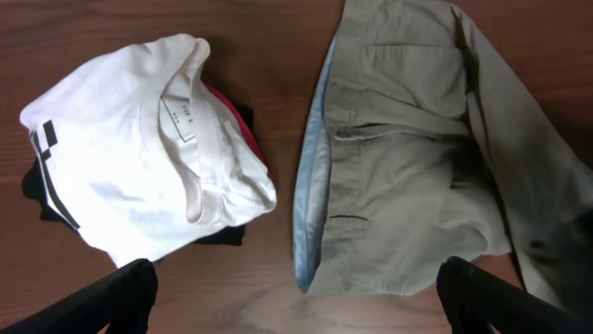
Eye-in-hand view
[request] how far do I still have to push forward to be even with the white garment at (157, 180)
[meters]
[reply] 0.172
[request] Find the distance between the grey-green fabric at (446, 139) and the camera. [meters]
[reply] 0.411
[request] For alignment with the grey-green fabric, would you move the gripper left or right?
[reply] right
[request] How big is the sideways gap from the hand to the white garment, and which way in meters?
[reply] left by 0.129
